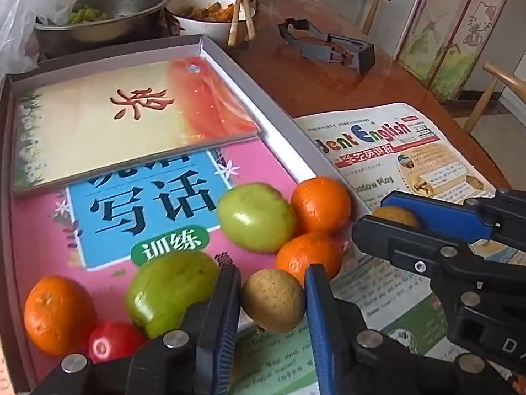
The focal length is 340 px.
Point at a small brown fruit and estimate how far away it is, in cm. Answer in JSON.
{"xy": [273, 300], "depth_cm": 10.8}
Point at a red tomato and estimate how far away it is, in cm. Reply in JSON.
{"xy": [116, 342], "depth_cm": 13.0}
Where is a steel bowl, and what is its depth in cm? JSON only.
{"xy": [102, 14], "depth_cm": 37.8}
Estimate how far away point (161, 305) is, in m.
0.140
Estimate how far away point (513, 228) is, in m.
0.139
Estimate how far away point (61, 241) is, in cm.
18.4
